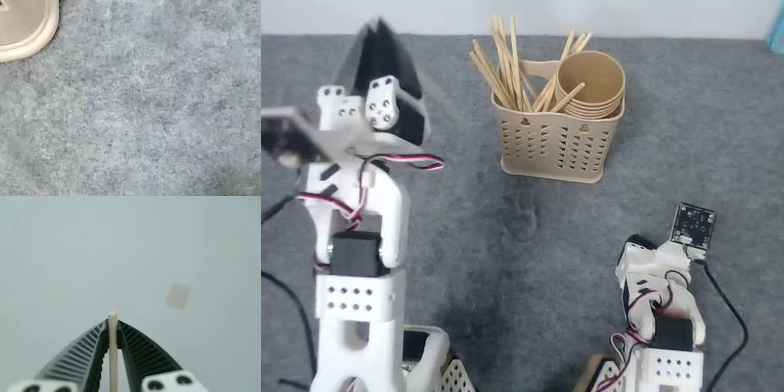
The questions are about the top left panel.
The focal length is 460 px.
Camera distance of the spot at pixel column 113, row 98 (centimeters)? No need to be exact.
Maybe 19 cm.
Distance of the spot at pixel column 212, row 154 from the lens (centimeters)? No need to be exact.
Maybe 17 cm.
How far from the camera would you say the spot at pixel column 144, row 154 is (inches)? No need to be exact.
It's 7 in away.
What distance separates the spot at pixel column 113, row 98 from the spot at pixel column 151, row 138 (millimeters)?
My estimate is 25 mm.
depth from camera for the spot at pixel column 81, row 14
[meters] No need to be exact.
Roughly 0.22 m from the viewpoint.
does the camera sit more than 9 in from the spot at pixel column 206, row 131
no
